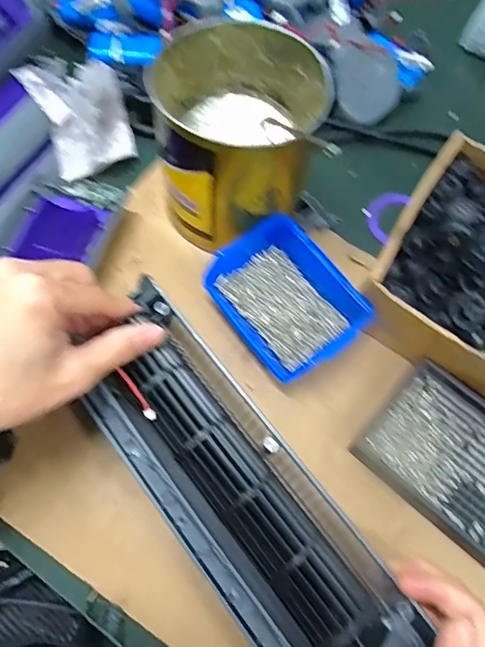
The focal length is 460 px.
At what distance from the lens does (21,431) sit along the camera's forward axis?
0.323 meters

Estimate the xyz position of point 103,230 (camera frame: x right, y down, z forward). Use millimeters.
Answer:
(-114, -77, 379)

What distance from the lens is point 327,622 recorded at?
0.841 feet

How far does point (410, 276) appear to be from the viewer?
0.326 meters

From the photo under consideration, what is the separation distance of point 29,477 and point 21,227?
0.630 feet

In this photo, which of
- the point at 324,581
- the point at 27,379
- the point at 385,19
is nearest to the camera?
the point at 27,379

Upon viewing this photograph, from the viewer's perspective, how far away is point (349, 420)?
1.137ft

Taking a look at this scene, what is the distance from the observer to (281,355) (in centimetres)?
35.3

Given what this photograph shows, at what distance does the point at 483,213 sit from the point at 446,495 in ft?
0.663

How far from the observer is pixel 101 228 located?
379mm

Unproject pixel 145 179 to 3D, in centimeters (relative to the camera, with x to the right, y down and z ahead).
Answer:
(-8.8, -13.1, 41.7)

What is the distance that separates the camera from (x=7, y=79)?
37.8 centimetres

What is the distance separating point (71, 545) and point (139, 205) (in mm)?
271

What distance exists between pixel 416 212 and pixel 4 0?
43.9cm

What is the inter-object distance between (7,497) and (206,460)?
5.89 inches

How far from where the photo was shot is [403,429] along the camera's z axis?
0.332 metres

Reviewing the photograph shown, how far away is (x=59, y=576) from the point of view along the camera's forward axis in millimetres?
309

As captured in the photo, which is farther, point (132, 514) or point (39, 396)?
point (132, 514)

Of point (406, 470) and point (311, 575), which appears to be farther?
point (406, 470)

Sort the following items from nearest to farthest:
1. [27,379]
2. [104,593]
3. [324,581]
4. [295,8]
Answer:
[27,379] < [324,581] < [104,593] < [295,8]

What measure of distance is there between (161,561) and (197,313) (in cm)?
17.7

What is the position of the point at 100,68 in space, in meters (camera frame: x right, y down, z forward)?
(-0.120, -0.215, 0.388)

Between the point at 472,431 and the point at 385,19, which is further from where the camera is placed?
the point at 385,19
